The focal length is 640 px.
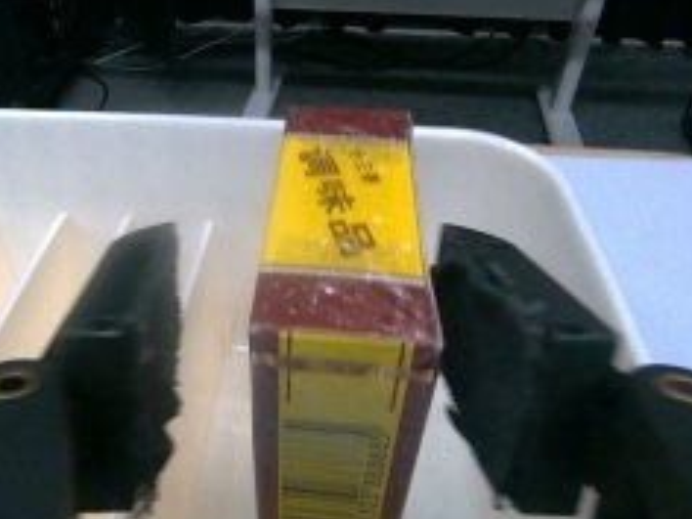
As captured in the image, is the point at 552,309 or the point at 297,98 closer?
the point at 552,309

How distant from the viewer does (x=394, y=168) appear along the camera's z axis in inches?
3.93

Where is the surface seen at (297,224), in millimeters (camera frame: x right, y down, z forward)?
(-7, -5, 92)

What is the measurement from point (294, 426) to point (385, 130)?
55 mm

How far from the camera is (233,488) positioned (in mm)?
189

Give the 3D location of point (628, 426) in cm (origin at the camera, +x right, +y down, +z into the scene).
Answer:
(2.8, 1.7, 7.1)

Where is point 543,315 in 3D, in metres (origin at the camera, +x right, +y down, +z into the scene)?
(0.022, 0.006, 0.077)

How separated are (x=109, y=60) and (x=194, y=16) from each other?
12.34 inches

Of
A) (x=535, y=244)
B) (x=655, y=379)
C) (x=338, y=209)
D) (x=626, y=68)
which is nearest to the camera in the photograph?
(x=655, y=379)

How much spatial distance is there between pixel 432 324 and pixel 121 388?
37mm

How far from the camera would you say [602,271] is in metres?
0.144

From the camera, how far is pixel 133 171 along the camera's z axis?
0.186 metres

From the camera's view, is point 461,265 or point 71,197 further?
point 71,197

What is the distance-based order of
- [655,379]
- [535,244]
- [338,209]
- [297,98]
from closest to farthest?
[655,379]
[338,209]
[535,244]
[297,98]

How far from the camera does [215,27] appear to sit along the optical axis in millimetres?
2013

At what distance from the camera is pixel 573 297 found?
83 millimetres

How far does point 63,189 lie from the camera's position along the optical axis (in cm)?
18.8

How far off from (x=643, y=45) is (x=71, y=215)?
230.9 centimetres

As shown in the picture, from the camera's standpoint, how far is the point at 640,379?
0.239ft

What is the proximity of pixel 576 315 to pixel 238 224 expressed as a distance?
13.1 cm

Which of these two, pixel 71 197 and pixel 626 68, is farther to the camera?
pixel 626 68

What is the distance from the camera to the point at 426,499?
192 millimetres

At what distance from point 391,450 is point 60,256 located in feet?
0.434
